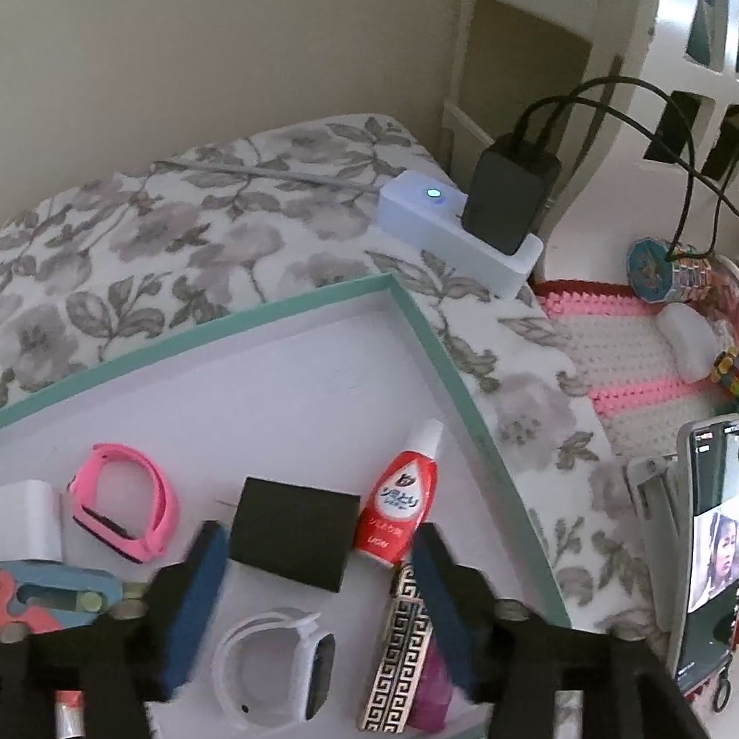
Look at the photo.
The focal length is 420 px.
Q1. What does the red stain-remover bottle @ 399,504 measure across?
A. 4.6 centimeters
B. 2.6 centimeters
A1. B

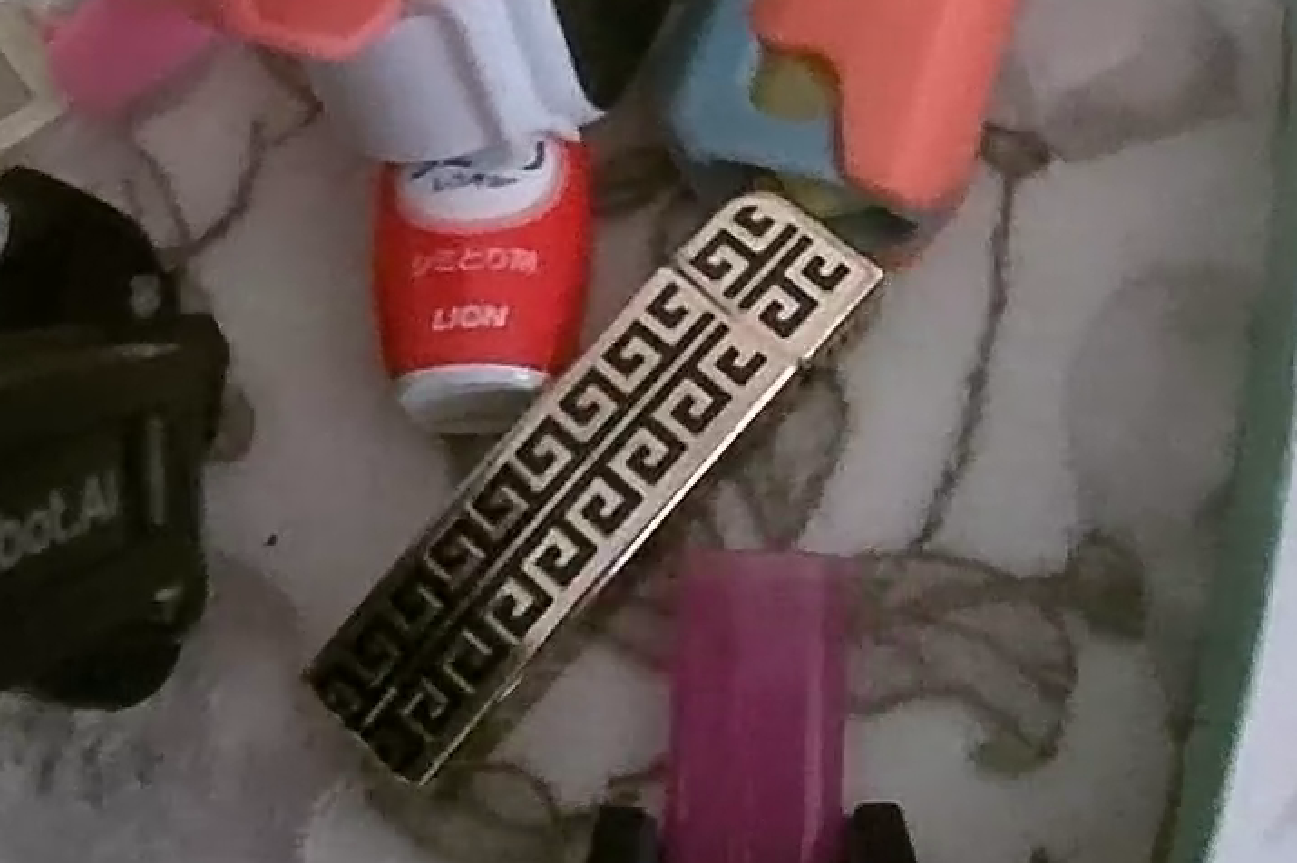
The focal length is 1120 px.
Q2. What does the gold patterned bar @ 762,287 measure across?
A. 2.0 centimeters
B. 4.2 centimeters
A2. A

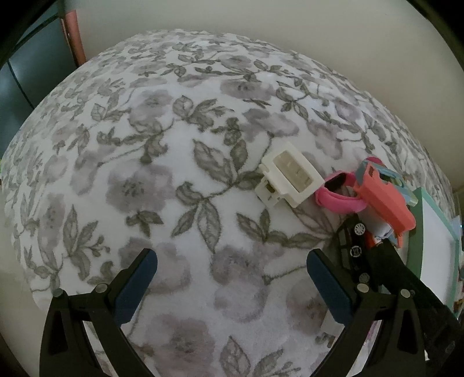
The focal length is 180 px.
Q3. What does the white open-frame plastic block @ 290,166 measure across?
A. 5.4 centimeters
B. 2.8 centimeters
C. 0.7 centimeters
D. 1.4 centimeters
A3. A

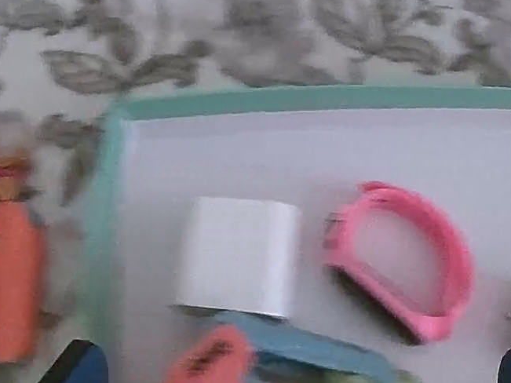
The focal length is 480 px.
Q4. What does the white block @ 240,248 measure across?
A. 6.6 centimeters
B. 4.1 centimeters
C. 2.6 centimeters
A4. B

